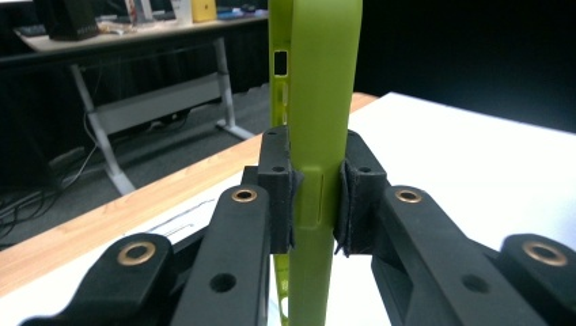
Input: Compute the depth of the point at (x=212, y=65) in camera coordinates. Round it.
Output: ~76 inches
Input: If I'm looking through this camera, how far away is the point at (x=174, y=59)? Round it.
Output: ~68 inches
Input: What's the z-distance of the point at (x=345, y=29) from the camera? Round it.
Output: ~3 inches
Input: Please compute the straight-line distance between the point at (x=212, y=65) and the point at (x=345, y=29). Round it.
Output: ~79 inches
Input: Who is nearer to the camera, the point at (x=318, y=162) or the point at (x=33, y=304)?
Output: the point at (x=318, y=162)
Input: Which sits further from the lens, the point at (x=19, y=295) or the point at (x=318, y=107)?
Output: the point at (x=19, y=295)
